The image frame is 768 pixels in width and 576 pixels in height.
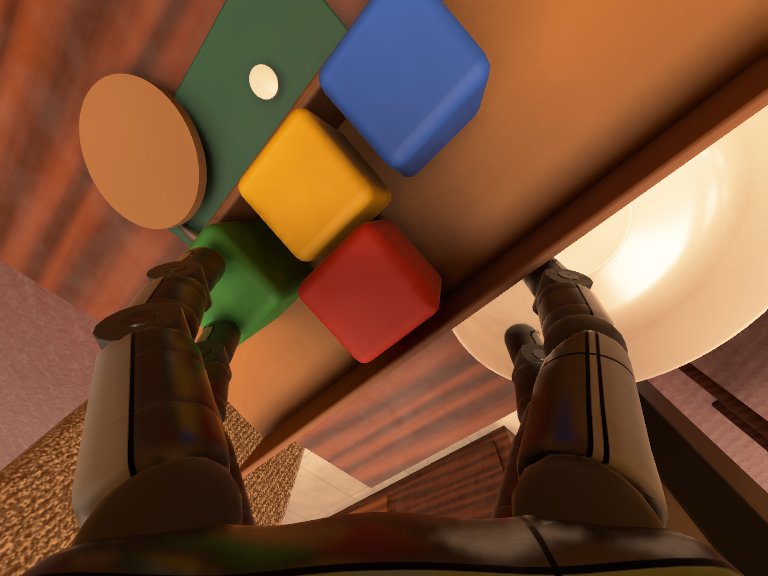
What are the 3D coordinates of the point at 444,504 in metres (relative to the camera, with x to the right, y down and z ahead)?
(0.294, 1.051, 1.380)

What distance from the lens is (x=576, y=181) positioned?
136 mm

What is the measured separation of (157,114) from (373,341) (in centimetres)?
25.8

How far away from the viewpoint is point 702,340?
240 mm

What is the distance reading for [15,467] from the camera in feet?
1.28

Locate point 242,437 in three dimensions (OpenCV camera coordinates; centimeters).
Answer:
(-32.3, 34.2, 65.0)

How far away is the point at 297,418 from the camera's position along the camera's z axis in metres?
0.20

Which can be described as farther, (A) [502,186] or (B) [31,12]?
(B) [31,12]

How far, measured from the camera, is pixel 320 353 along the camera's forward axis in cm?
19.5

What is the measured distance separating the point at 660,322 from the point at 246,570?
1.181 feet

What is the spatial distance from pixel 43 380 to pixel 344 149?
7.467 ft

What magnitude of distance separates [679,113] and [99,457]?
0.690ft

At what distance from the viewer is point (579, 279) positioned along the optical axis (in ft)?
0.34

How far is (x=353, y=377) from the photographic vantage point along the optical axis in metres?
0.17

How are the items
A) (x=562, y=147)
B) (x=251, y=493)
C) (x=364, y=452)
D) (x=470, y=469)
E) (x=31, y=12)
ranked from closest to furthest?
(x=562, y=147) < (x=31, y=12) < (x=364, y=452) < (x=251, y=493) < (x=470, y=469)

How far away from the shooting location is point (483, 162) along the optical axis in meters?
0.14

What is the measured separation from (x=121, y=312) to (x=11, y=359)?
7.421 feet

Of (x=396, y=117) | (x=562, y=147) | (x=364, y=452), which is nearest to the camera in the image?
(x=396, y=117)

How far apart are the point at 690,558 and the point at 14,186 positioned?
0.48 meters

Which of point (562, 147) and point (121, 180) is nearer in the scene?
point (562, 147)

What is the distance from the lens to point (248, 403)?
223 mm

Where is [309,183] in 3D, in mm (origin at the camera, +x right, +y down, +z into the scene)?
(-30, -43, 116)
